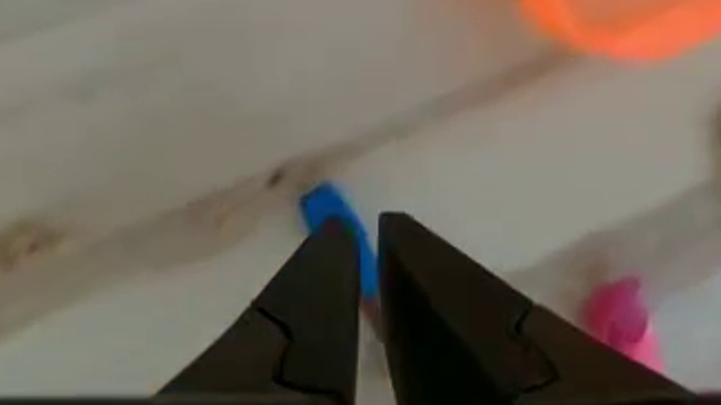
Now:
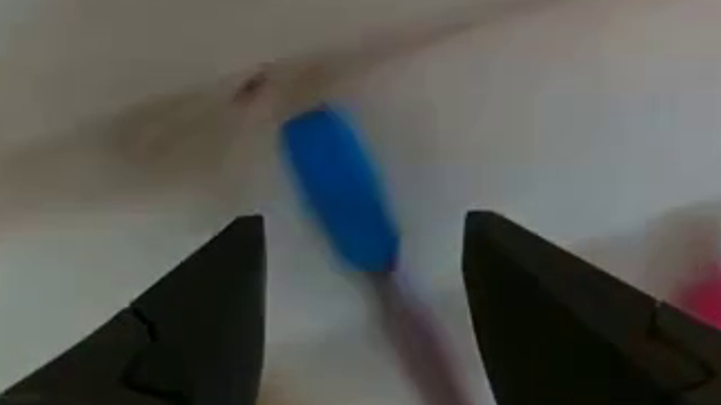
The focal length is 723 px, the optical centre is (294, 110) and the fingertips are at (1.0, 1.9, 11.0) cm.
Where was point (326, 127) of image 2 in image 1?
[327, 198]
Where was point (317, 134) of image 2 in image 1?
[322, 204]
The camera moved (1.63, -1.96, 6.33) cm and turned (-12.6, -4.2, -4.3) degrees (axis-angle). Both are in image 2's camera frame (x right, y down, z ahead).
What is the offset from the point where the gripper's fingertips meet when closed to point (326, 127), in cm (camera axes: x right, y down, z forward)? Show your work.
In image 1: (327, 198)
Lens distortion: small
Without the rotation = (327, 198) rotated by (12.6, 4.2, 4.3) degrees = (380, 43)
Shift in y = 43 - 127 = -84 px
Pixels from centre = 43 - 110 = -67 px
Depth = (focal length × move down - pixels from centre × move ahead) / shift = (723 × (-1.96) - (-67) × 6.33) / (-84) = (-1417.08 - (-424.11)) / (-84) = -992.97 / (-84) = 11.8 cm
Right of the camera = (x - centre x) × depth / focal length = (326 - 294) × 11.8 / 723 = 0.5 cm
Down from the camera = (y - centre y) × depth / focal length = (127 - 110) × 11.8 / 723 = 0.3 cm
Offset = (right, down, depth) - fingertips = (0.5, 0.3, 11.8) - (1.0, 1.9, 11.0) = (-0.5, -1.6, 0.8) cm
If I closed now, would that point be between the fingertips? maybe
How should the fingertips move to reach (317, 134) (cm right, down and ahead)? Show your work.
In image 1: (322, 204)
Lens distortion: small
Without the rotation = (322, 204) rotated by (12.6, 4.2, 4.3) degrees = (374, 48)
Shift in y = 48 - 134 = -86 px
Pixels from centre = 48 - 110 = -62 px
Depth = (focal length × move down - pixels from centre × move ahead) / shift = (723 × (-1.96) - (-62) × 6.33) / (-86) = (-1417.08 - (-392.46)) / (-86) = -1024.62 / (-86) = 11.9 cm
Right of the camera = (x - centre x) × depth / focal length = (317 - 294) × 11.9 / 723 = 0.4 cm
Down from the camera = (y - centre y) × depth / focal length = (134 - 110) × 11.9 / 723 = 0.4 cm
Offset = (right, down, depth) - fingertips = (0.4, 0.4, 11.9) - (1.0, 1.9, 11.0) = (-0.6, -1.5, 0.9) cm
If I closed now, would that point be between the fingertips? maybe
